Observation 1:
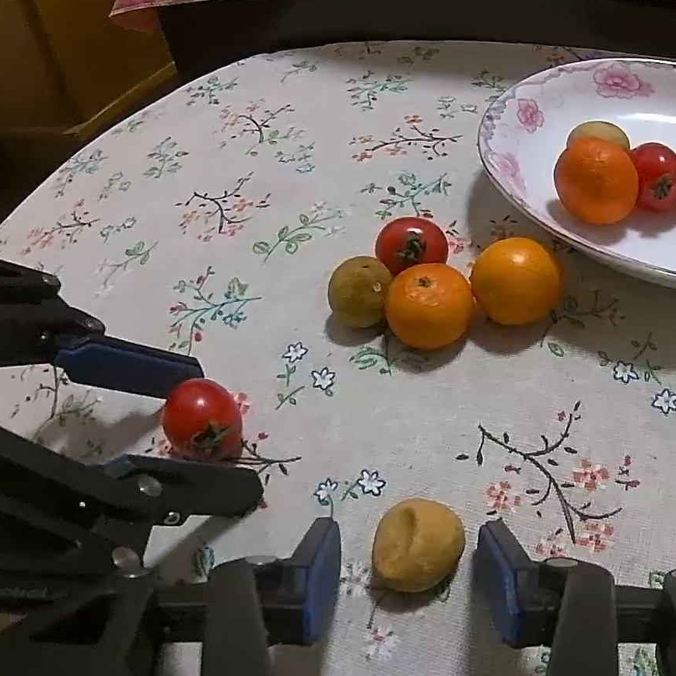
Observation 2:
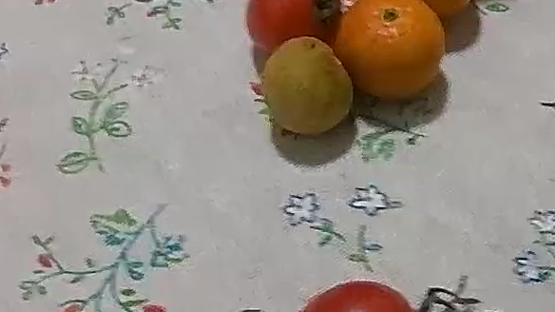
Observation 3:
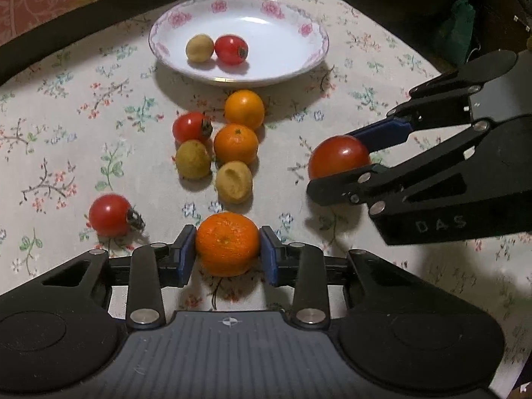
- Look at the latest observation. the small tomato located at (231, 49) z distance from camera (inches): 9.7
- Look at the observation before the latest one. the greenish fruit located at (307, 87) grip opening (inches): 0.9
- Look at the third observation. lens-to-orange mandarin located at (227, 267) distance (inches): 5.2
